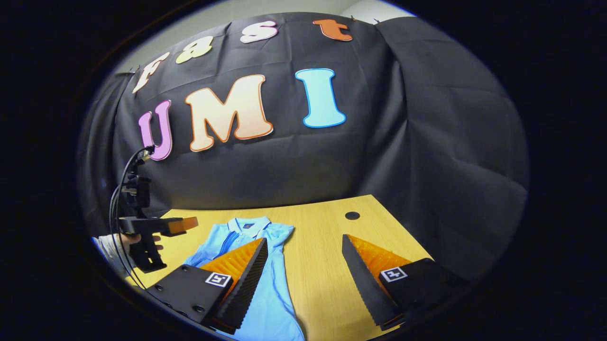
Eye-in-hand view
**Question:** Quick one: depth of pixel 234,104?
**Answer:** 0.484 m

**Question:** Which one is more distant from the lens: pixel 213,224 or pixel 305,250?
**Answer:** Pixel 213,224

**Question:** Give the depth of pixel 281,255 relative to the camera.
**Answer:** 0.352 m

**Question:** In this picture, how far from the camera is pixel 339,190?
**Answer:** 0.644 m

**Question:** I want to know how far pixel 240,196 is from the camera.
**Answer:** 0.607 m

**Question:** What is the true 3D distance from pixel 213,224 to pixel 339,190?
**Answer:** 0.565 m

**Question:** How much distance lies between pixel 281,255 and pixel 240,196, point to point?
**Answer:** 0.362 m

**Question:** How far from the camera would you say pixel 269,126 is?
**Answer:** 0.531 m

